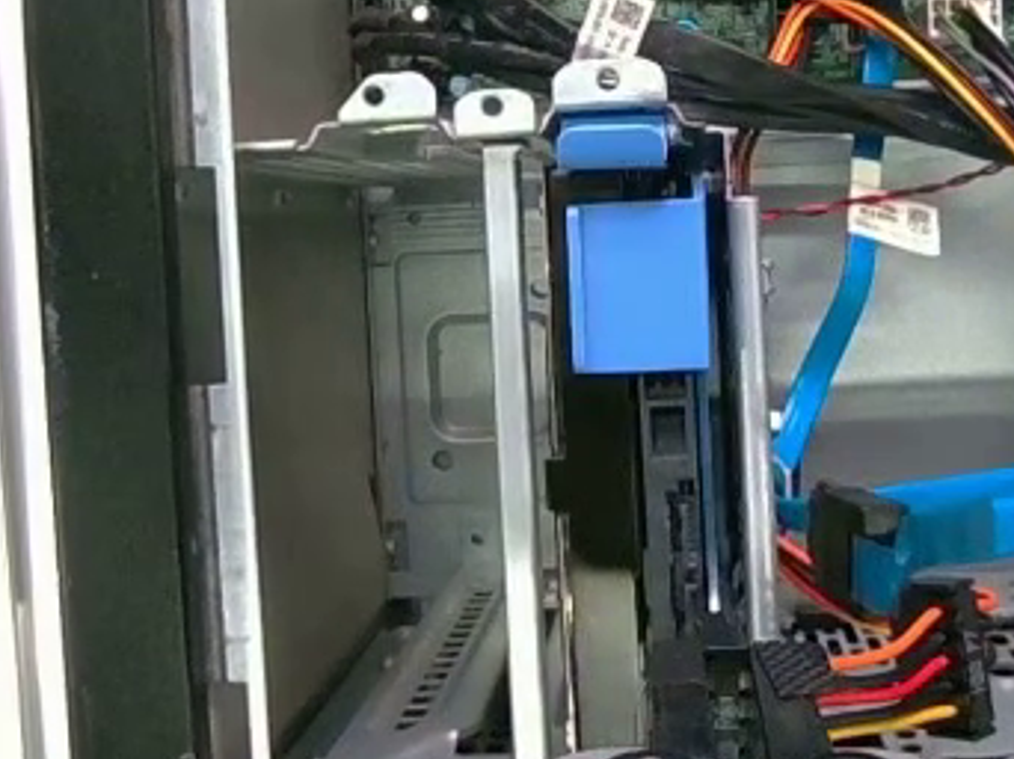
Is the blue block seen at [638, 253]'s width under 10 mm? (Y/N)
N
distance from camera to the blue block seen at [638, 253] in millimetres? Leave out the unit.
180
